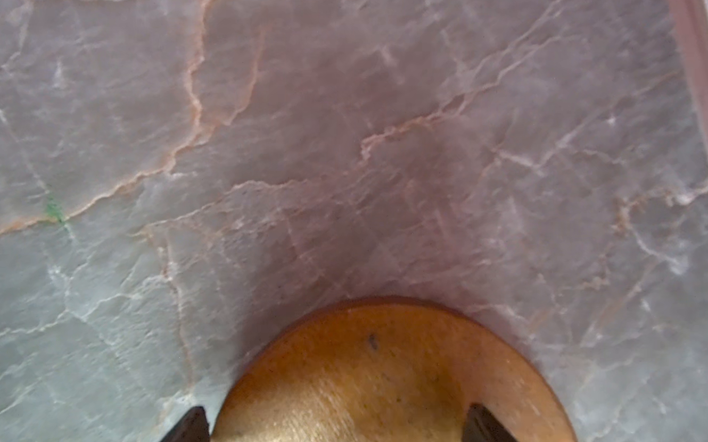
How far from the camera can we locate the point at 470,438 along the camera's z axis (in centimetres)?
8.8

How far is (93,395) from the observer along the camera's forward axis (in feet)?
0.34

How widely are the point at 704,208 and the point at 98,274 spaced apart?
0.18 meters

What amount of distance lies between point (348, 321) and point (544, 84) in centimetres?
8.8

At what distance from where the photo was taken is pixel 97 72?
102 millimetres

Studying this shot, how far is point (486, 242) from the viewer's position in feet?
0.37

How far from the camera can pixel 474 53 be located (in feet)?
0.36

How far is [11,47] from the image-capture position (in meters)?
0.10

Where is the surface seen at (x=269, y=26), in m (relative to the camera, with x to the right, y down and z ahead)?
(-0.025, -0.054, 0.105)

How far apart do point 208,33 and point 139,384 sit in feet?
0.33

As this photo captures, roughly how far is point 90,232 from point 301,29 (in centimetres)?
8.5

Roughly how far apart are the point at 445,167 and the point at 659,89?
0.224 ft

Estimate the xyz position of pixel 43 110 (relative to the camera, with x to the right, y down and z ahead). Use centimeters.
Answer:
(-9.3, -3.1, 10.1)

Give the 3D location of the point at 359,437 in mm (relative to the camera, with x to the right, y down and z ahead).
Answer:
(1, 57, 101)

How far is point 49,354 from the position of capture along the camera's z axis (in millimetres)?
103

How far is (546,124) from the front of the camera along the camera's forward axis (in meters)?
0.11

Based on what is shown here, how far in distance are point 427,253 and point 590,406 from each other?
2.68 inches

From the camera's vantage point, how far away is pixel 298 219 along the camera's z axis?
107mm
